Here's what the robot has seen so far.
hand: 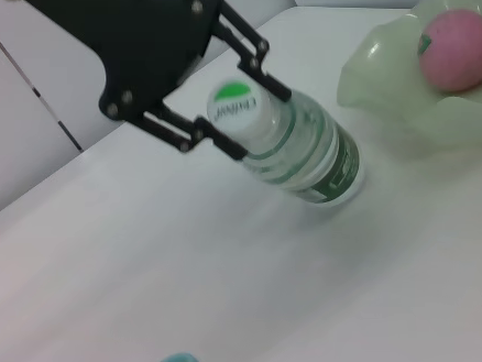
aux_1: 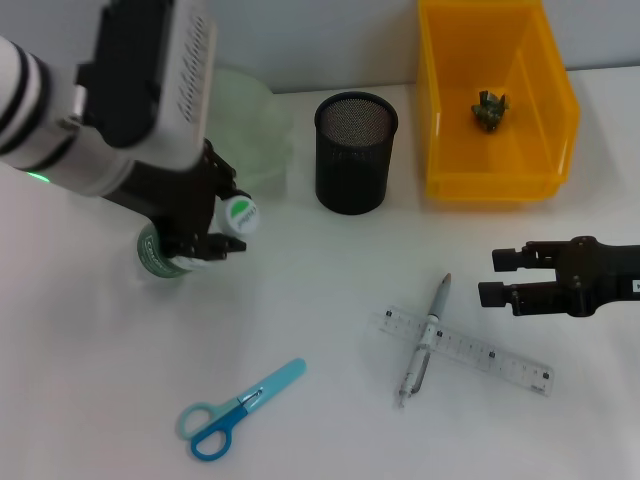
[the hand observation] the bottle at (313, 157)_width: 7 centimeters
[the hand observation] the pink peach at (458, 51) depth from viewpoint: 51 centimeters
